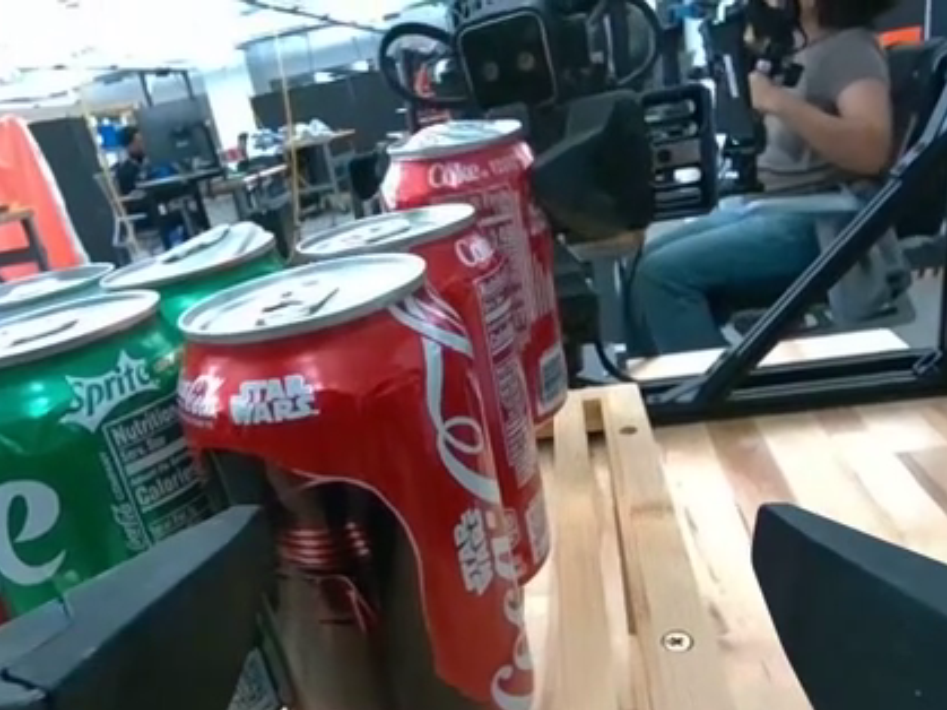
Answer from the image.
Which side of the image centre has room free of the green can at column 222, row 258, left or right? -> right
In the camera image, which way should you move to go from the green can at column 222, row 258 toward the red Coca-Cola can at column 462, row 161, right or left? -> right
